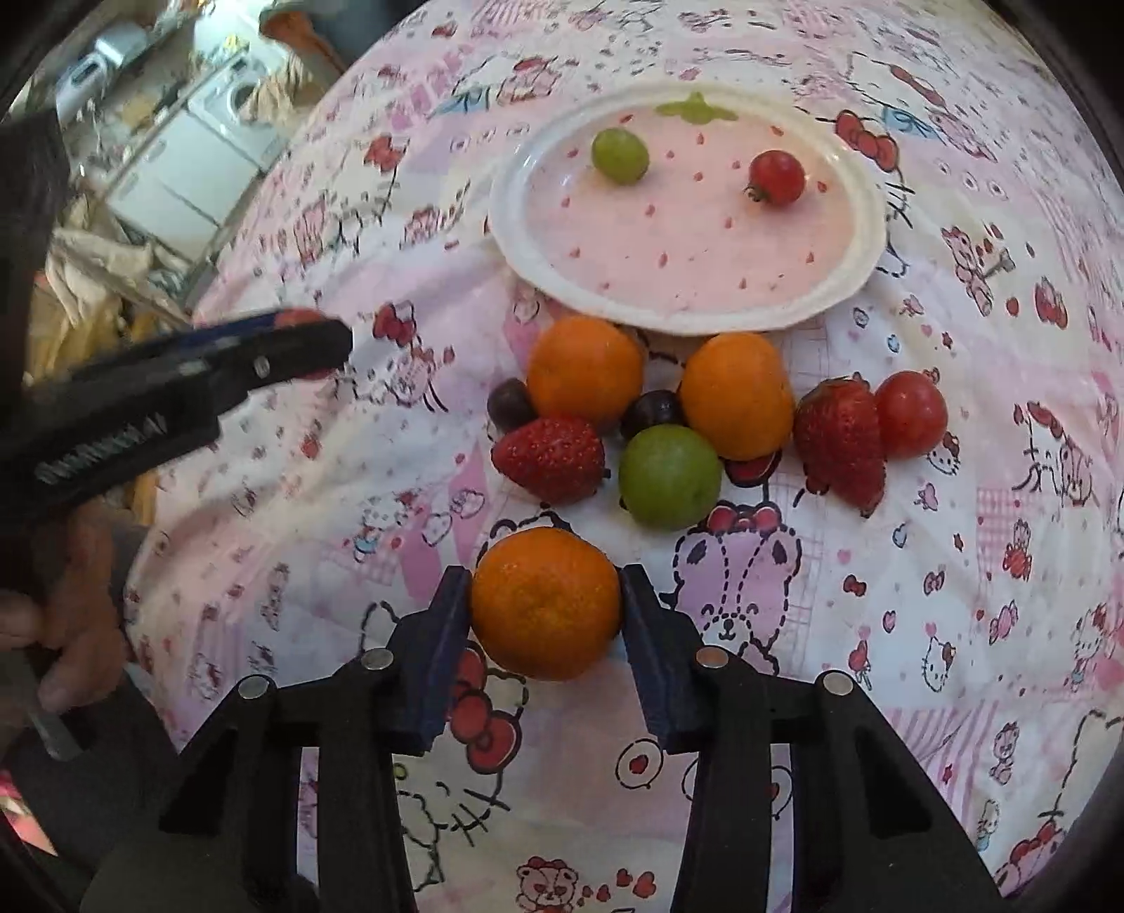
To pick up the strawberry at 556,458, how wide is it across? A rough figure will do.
4 centimeters.
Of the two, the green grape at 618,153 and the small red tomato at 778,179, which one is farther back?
The green grape.
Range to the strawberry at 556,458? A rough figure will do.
14 centimeters.
